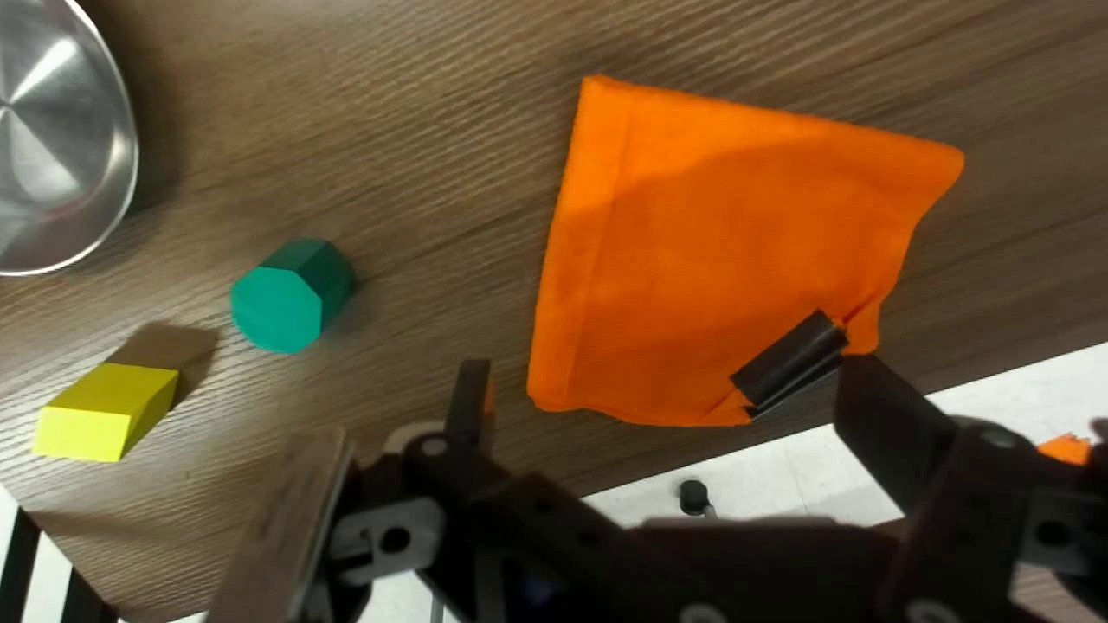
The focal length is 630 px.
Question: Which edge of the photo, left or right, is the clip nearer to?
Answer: Right

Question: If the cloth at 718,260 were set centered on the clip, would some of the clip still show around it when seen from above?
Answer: No

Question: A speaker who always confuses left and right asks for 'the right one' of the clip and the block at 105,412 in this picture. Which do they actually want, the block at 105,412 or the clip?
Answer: The block

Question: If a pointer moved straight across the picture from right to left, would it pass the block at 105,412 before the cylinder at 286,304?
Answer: No

